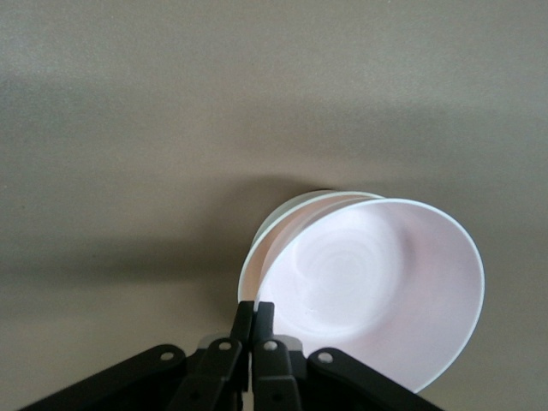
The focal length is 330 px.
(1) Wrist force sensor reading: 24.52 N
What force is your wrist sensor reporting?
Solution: My wrist force sensor reads 24.52 N.
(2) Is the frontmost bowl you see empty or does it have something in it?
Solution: The frontmost bowl is empty.
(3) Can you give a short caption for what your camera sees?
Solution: Gripper over pale nested bowls
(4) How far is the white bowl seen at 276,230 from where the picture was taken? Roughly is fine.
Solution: 0.19 meters
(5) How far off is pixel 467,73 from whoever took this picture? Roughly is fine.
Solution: 0.20 meters
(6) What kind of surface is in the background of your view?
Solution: A plain grey-beige surface
